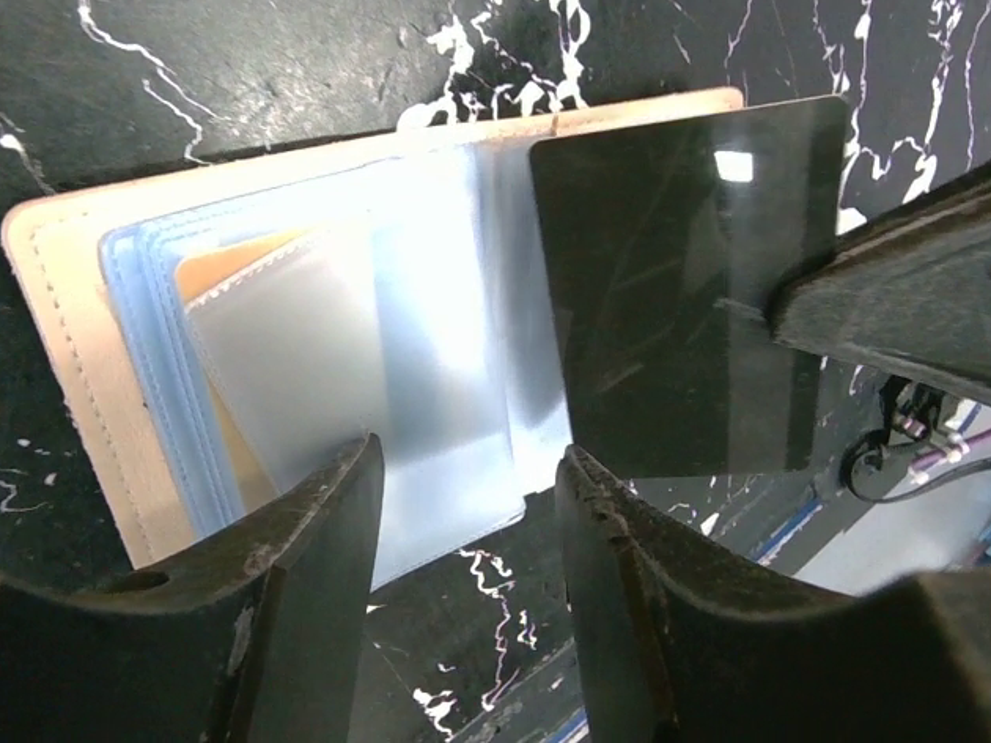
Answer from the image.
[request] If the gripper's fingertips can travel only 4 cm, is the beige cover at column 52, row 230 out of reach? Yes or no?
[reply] yes
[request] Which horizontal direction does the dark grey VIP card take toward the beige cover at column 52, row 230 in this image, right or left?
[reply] left
